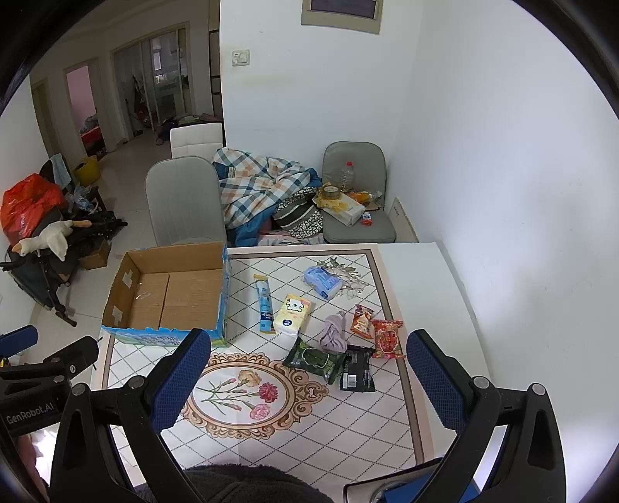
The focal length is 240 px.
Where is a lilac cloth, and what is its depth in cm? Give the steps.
Pixel: (335, 334)
Endpoints: (332, 314), (332, 353)
Span in the image = 353 - 314 = 39 px
Physical span ~ 9.2 cm
Depth = focal length * physical span / span in the image = 240 * 9.2 / 39 = 56.6 cm
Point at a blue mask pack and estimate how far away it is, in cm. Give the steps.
Pixel: (323, 283)
Endpoints: (308, 267), (336, 293)
Span in the image = sqrt((336 - 308)**2 + (293 - 267)**2) = 38 px
Physical span ~ 10.3 cm
Depth = focal length * physical span / span in the image = 240 * 10.3 / 38 = 65.1 cm
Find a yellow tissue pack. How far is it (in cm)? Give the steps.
Pixel: (293, 313)
Endpoints: (281, 333), (301, 297)
Span in the image = sqrt((301 - 281)**2 + (333 - 297)**2) = 41 px
Physical span ~ 9.9 cm
Depth = focal length * physical span / span in the image = 240 * 9.9 / 41 = 58.0 cm
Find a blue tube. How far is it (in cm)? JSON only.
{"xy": [264, 304], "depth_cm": 59.4}
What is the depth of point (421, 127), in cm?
88.9
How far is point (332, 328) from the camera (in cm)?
54.3
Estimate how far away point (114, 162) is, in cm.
267.8
